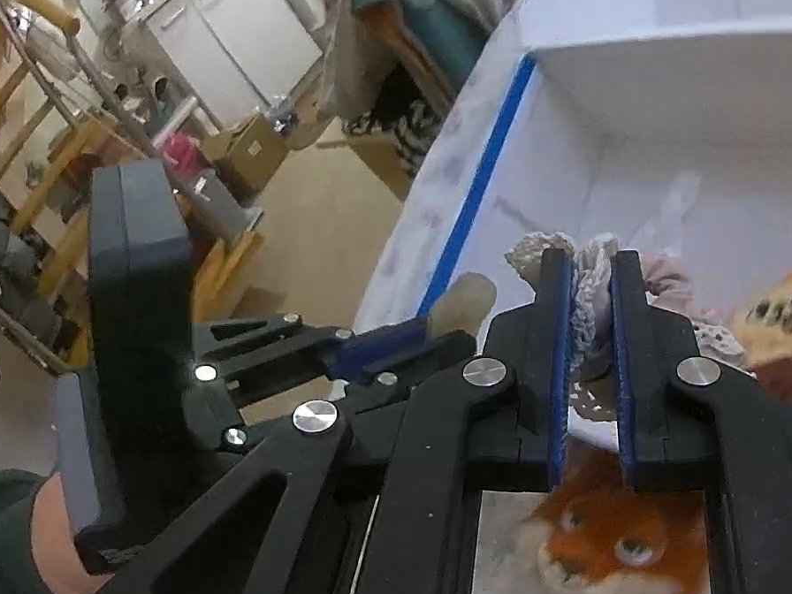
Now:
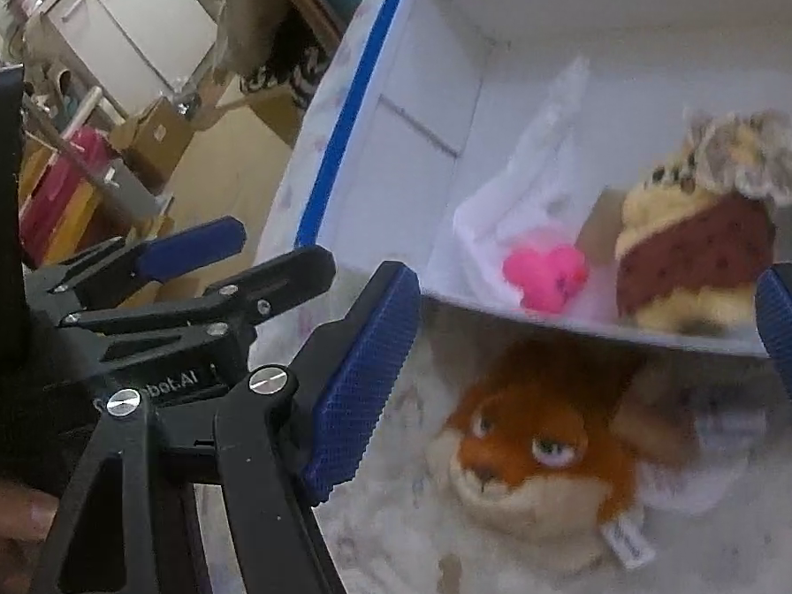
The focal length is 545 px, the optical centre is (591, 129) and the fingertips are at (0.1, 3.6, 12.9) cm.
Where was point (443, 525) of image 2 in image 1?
out of view
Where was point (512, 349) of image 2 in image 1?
[608, 455]
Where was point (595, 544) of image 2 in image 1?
out of view
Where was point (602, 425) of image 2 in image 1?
[682, 532]
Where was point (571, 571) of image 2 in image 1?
out of view
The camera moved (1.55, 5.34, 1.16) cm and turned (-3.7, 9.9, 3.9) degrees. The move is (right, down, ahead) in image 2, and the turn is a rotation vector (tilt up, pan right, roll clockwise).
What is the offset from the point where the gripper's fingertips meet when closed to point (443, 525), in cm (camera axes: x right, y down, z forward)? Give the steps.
Same point in image 1: out of view, so can't triangulate
Depth by eye ≈ 24.3 cm
Right of the camera ≈ -8.5 cm
Down from the camera ≈ 22.7 cm
From the fingertips = (right, down, depth) - fingertips = (-8.5, 22.7, 24.3) - (0.1, 3.6, 12.9) = (-8.6, 19.1, 11.4) cm
Between the fingers? no
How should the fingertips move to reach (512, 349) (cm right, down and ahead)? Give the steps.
Same point in image 1: (608, 455)
Lens distortion: too large to triangulate
Depth by eye ≈ 29.4 cm
Right of the camera ≈ -4.6 cm
Down from the camera ≈ 12.7 cm
From the fingertips = (right, down, depth) - fingertips = (-4.6, 12.7, 29.4) - (0.1, 3.6, 12.9) = (-4.7, 9.1, 16.5) cm
Between the fingers? no
